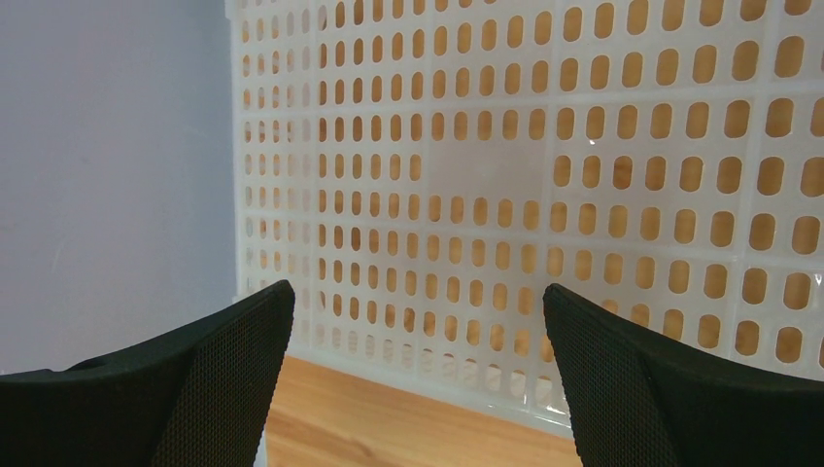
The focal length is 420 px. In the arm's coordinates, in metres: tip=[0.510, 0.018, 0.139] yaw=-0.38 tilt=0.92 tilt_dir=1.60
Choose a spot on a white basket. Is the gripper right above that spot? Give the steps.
White basket: at (496, 148)
Where the gripper would land: (507, 260)
Offset right in the picture ≈ -0.008 m
Offset up in the picture ≈ 0.066 m
Picture right, in the arm's axes = (cos(yaw), sin(yaw)) = (cos(-0.38), sin(-0.38)) = (0.929, -0.371)
Picture up, in the arm's axes = (-sin(yaw), cos(yaw)) = (0.371, 0.929)
Move = offset right · picture right + offset up · picture up = -0.008 · (0.929, -0.371) + 0.066 · (0.371, 0.929) = (0.017, 0.064) m
Goal = tip + move = (0.510, 0.018) + (0.017, 0.064) = (0.527, 0.082) m
Length of the move = √(0.017² + 0.064²) = 0.066 m
Lined up (within 0.02 m)? 0.066 ≥ 0.02, so no
